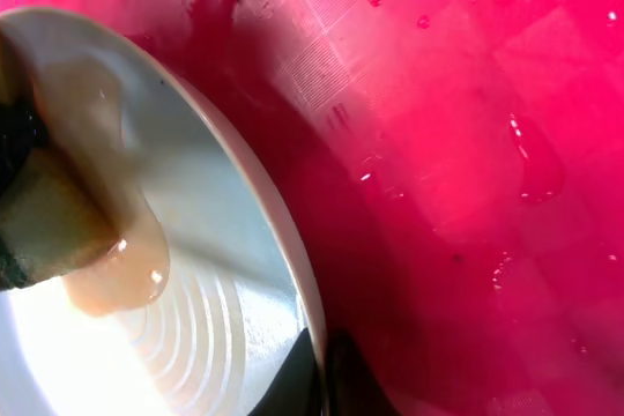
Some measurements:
The move that takes the tool tip to the sponge at pixel column 17, row 225, in its own frame, is 9 cm left, 2 cm up and 3 cm forward.
